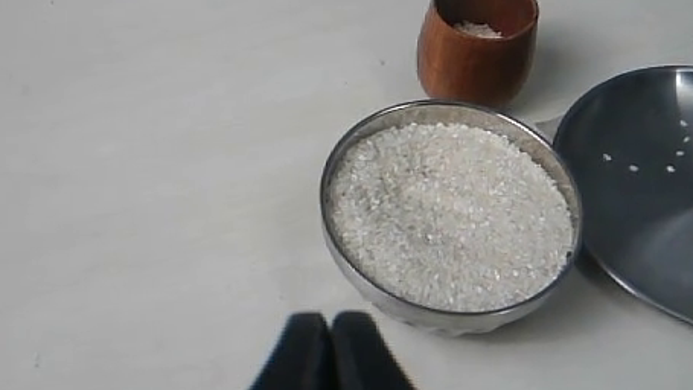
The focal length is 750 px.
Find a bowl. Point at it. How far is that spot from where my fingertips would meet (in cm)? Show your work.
Where the fingertips would meet: pixel (330, 370), depth ≈ 12.0 cm
Bowl: pixel (422, 111), depth ≈ 44.2 cm
Forward = object depth - fingertip depth = 44.2 - 12.0 = 32.2 cm
Right of the fingertips ≈ 5.9 cm
Down from the fingertips ≈ -6.6 cm
Distance = sqrt(forward^2 + right^2 + down^2) = sqrt(32.2^2 + 5.9^2 + (-6.6)^2) = 33.4 cm
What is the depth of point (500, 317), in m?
0.36
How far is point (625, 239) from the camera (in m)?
0.45
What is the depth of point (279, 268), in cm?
44.4
